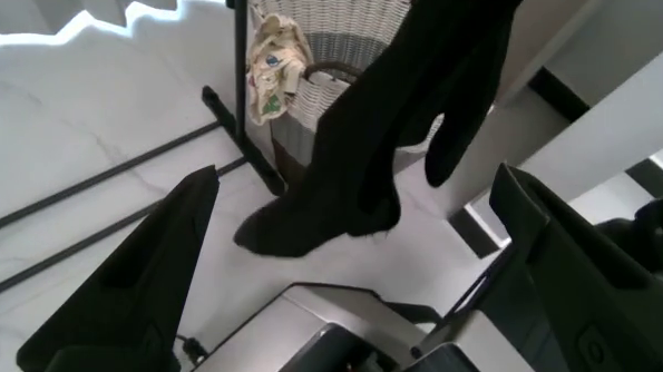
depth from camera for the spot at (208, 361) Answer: The depth is 55.2 cm.
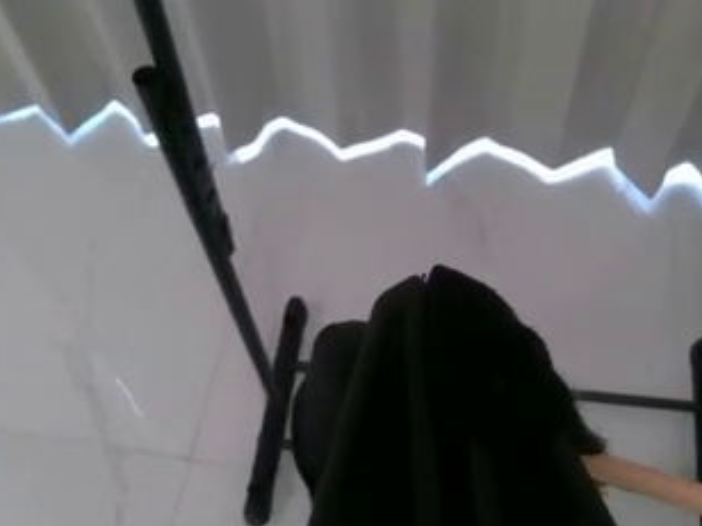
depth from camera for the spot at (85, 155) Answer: The depth is 154.8 cm.
